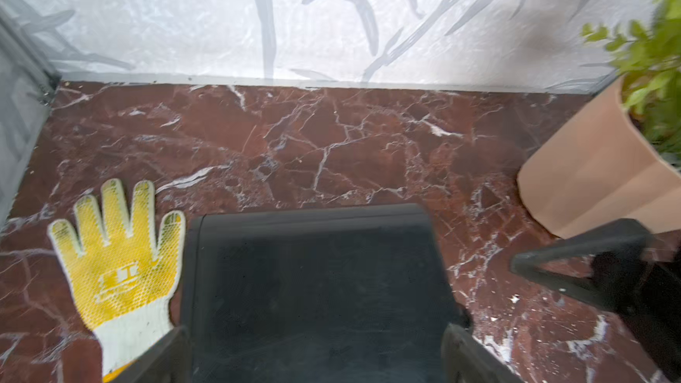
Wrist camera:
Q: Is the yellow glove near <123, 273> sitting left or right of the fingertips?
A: left
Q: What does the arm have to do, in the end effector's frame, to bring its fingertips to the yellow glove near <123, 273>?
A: left 24.0 cm, down 14.6 cm, forward 18.8 cm
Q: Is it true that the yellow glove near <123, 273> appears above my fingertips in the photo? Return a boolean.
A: true
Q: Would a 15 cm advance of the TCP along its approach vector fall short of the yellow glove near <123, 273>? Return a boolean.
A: true
